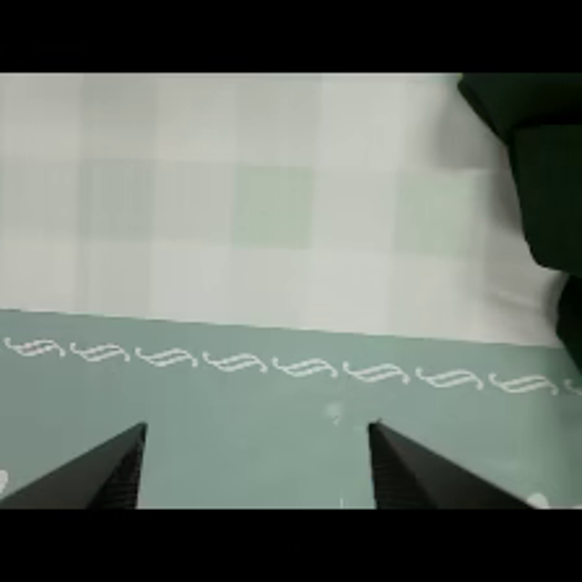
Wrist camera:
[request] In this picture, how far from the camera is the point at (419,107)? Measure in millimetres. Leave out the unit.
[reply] 285
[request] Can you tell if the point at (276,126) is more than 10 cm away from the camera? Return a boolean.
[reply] true
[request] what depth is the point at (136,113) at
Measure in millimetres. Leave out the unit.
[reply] 298
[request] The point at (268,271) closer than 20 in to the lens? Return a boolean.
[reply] true
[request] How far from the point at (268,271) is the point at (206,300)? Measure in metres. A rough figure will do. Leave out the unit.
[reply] 0.04
